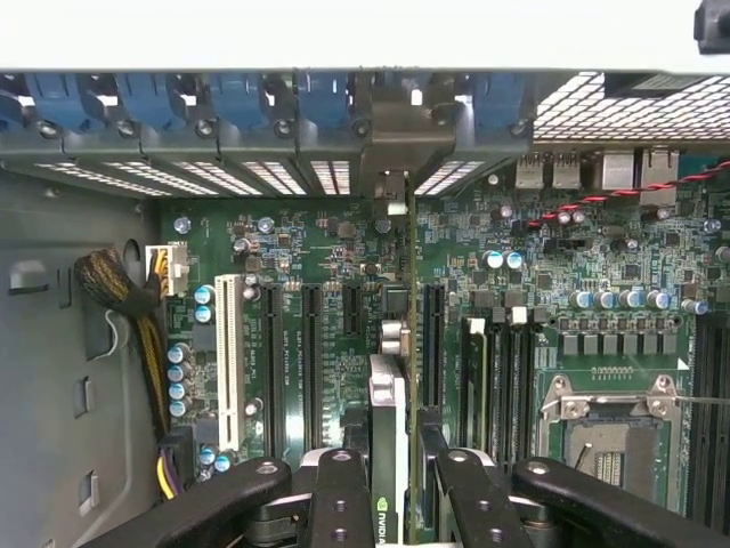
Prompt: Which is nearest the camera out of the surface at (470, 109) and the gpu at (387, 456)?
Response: surface at (470, 109)

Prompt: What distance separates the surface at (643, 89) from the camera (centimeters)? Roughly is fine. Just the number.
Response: 10

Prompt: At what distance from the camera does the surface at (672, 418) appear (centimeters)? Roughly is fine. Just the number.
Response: 24

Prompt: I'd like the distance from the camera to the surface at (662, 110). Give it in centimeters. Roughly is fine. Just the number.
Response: 15

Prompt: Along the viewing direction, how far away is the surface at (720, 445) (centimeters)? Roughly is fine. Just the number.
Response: 24

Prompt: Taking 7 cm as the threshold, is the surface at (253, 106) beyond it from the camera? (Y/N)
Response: Y

